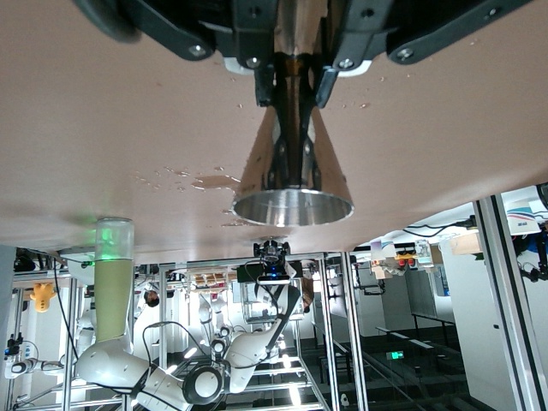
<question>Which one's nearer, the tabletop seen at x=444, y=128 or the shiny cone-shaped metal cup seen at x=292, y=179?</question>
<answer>Should be the shiny cone-shaped metal cup.</answer>
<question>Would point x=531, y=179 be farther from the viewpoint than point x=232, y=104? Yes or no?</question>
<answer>Yes.</answer>
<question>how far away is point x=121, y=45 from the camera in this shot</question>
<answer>It's about 20.9 cm away.</answer>
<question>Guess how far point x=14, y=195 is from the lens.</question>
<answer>The depth is 47.4 cm.</answer>
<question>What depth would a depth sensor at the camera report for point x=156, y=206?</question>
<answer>60.5 cm from the camera.</answer>
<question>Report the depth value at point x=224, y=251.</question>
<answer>I'd say 144.2 cm.</answer>
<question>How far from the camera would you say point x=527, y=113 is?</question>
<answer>Looks like 34.7 cm.</answer>
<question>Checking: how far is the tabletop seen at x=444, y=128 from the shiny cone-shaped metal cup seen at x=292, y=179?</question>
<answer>I get 32.9 cm.</answer>
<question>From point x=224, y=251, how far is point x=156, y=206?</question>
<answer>That's roughly 86.2 cm.</answer>
